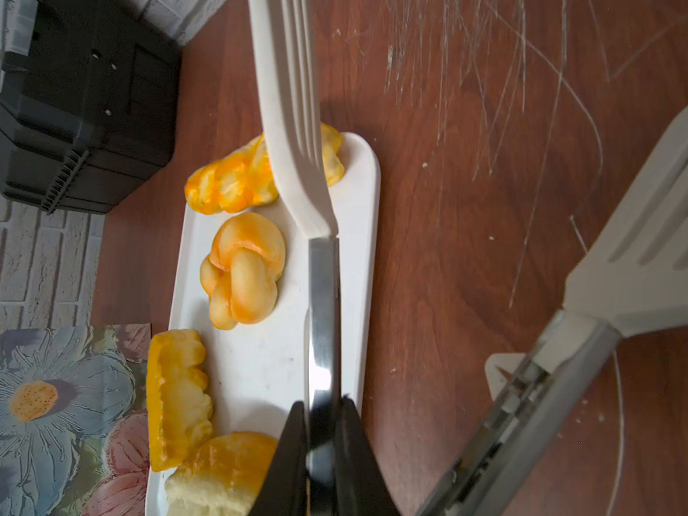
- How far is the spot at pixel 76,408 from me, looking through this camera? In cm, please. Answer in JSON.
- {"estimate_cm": 30.4}
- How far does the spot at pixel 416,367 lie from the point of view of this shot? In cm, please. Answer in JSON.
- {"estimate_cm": 15.9}
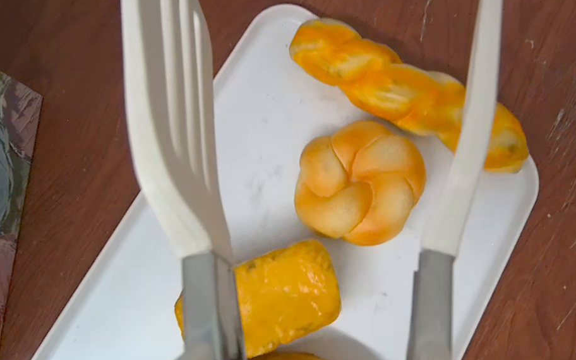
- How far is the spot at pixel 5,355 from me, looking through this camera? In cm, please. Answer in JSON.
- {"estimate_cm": 33.4}
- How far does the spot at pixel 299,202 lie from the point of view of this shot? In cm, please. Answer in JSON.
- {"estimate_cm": 31.7}
